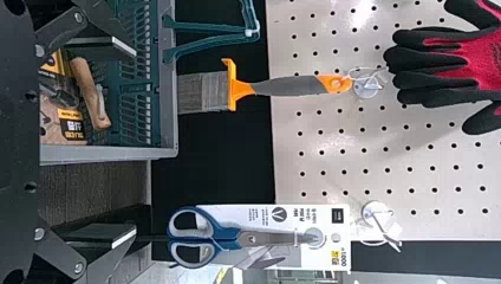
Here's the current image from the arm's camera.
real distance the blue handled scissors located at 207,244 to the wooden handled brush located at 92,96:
22.8 centimeters.
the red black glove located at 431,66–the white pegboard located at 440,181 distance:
16.8 centimeters.
